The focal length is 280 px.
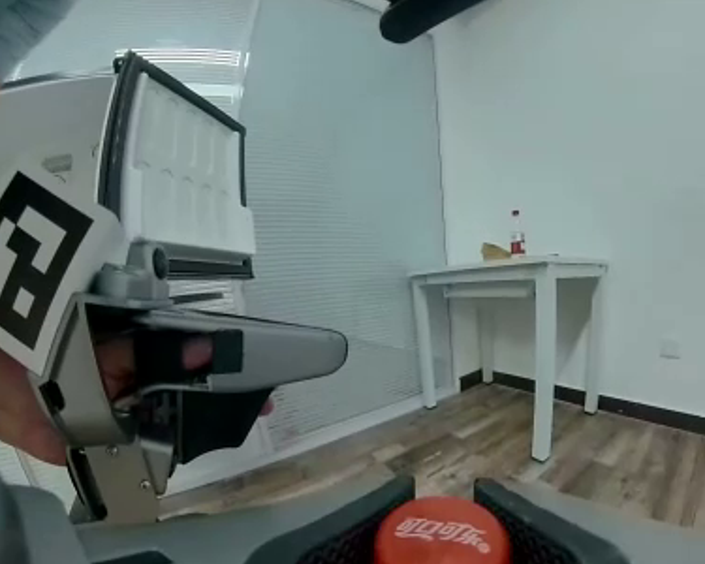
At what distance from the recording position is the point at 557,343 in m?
1.205

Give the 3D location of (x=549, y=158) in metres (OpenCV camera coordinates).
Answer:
(0.963, -0.702, 1.230)

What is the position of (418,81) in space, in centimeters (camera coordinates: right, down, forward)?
(33.4, -130.7, 169.5)

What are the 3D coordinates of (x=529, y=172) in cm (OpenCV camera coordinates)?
(91.2, -65.2, 134.9)

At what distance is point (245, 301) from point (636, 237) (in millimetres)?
1699

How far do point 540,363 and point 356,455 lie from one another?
0.849 metres

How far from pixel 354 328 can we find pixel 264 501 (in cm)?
83.7

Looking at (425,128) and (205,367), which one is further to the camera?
(425,128)

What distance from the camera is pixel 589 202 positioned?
1.045m

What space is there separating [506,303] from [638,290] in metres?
0.775

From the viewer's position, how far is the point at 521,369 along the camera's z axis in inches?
56.48

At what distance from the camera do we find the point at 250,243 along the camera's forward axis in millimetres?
766

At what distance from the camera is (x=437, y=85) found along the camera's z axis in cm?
175.8

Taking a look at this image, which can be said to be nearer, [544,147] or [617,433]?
[617,433]

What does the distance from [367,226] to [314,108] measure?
656mm

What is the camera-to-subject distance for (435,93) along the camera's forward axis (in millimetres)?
1745

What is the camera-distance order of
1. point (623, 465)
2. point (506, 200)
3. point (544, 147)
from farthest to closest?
1. point (506, 200)
2. point (544, 147)
3. point (623, 465)

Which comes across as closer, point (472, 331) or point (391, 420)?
point (391, 420)

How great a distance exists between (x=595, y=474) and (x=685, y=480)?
338 mm

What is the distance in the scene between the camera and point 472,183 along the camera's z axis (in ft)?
5.634

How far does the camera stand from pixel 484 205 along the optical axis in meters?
1.642

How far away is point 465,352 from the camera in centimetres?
165.5

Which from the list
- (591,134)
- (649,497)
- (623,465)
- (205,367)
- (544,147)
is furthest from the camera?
(544,147)
